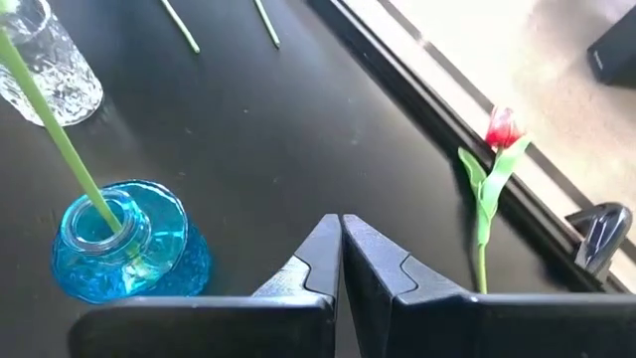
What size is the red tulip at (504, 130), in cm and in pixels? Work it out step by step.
True size: about 3.4 cm
Endpoints: (500, 148), (510, 109)
Size in pixels = sqrt((510 - 500)^2 + (148 - 109)^2) = 40 px
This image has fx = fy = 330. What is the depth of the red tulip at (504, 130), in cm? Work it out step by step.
Depth = focal length * true size / size in pixels = 330 * 3.4 / 40 = 28.1 cm
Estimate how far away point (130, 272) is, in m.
0.145
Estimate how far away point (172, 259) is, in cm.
15.6
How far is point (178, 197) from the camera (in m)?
0.255
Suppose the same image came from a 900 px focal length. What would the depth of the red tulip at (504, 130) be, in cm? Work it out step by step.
Depth = focal length * true size / size in pixels = 900 * 3.4 / 40 = 76.5 cm
